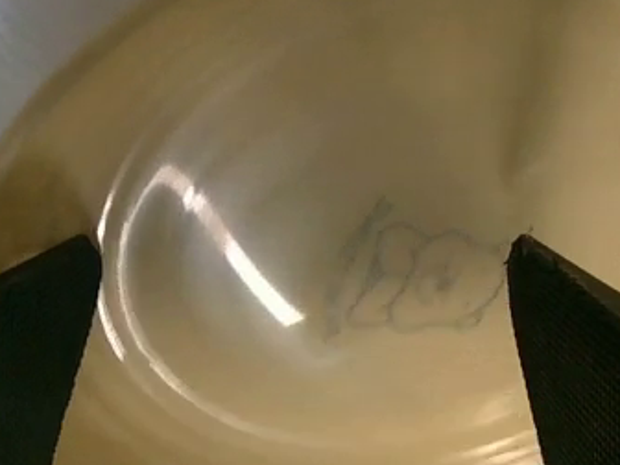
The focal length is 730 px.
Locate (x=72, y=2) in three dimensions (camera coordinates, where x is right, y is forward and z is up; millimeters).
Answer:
(-40, 119, 38)

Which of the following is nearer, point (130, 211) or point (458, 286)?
point (130, 211)

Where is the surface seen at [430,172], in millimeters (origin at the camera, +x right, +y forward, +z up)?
(25, 147, 12)

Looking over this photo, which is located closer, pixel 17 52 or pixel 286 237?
pixel 17 52

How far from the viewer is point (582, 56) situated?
134 mm

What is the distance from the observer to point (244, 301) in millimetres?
165

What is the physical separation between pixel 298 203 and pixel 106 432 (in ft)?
0.26

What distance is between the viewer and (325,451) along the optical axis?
0.670 ft

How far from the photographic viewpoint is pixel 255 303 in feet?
0.54

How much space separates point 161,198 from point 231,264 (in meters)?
0.02

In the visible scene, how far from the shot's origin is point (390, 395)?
7.66 inches

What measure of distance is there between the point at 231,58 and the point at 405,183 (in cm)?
4.5

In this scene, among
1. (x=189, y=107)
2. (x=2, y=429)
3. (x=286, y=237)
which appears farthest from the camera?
(x=286, y=237)

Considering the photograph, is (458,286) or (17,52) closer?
(17,52)

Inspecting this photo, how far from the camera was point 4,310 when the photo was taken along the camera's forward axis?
0.357ft

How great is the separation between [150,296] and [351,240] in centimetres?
4.6

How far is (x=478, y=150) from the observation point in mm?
145

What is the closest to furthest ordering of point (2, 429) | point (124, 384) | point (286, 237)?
point (2, 429), point (286, 237), point (124, 384)

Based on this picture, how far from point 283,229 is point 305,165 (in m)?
0.02

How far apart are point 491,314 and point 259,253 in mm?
61

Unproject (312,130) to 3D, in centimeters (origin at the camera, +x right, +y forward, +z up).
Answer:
(0.1, 13.8, 2.0)

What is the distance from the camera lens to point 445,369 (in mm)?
190

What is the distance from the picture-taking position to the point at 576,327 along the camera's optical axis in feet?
0.35
